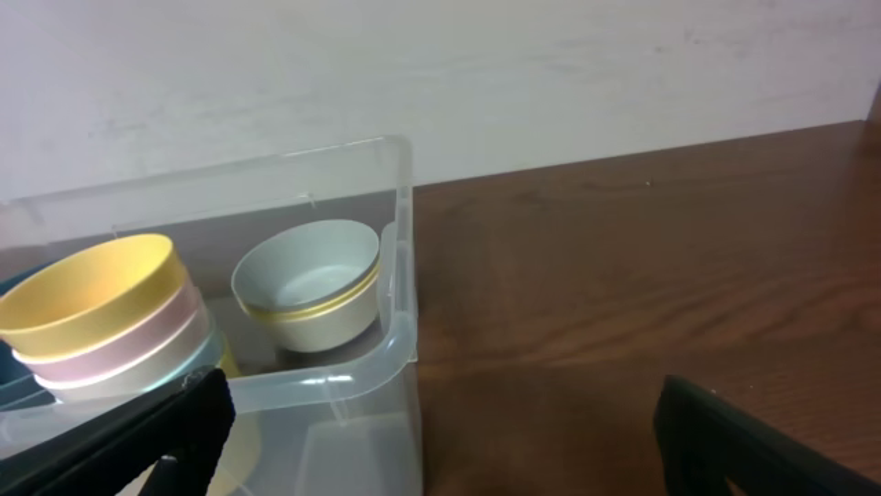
**Should you shift left or right to be lined up with the white bowl at pixel (306,281)?**
left

**Fingertips to the yellow cup at pixel (90,292), what's the distance? Report lengths in centimeters. Number only.**
22.8

**Is the white bowl at pixel (306,281) beyond where the jaws end up after a 48 centimetres advance along their pointing direction?**
No

